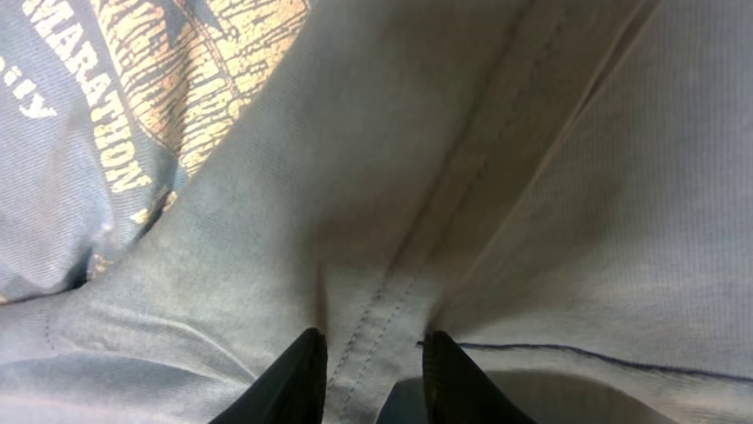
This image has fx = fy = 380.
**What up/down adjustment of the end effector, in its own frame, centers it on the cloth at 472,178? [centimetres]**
4 cm up

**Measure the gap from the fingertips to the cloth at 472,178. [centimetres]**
roughly 5 cm

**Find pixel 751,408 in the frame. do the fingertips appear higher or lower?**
higher

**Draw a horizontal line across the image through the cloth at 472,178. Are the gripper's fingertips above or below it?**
below

